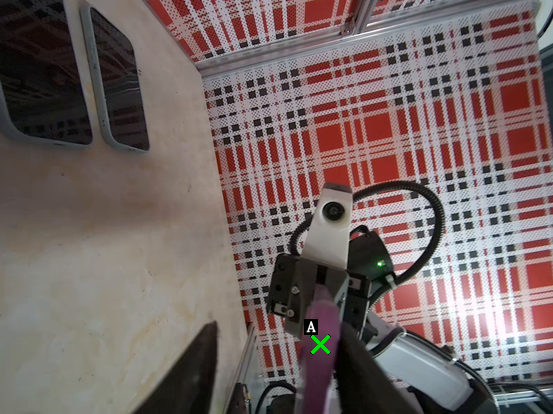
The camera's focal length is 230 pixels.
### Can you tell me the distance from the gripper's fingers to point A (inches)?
approx. 1.2 in

